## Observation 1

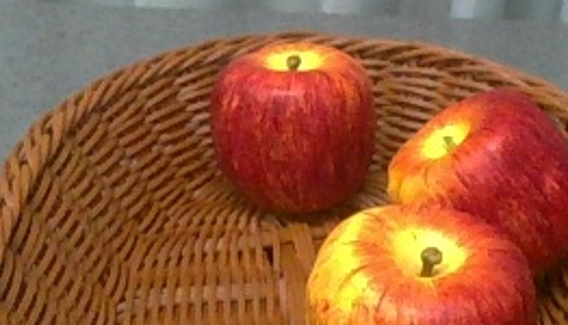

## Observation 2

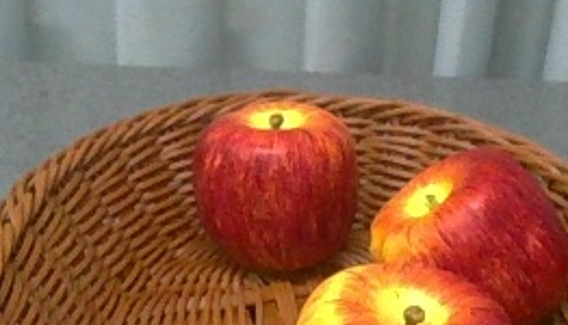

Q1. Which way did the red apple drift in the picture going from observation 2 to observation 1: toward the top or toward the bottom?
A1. toward the top

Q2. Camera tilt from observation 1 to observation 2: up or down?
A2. up

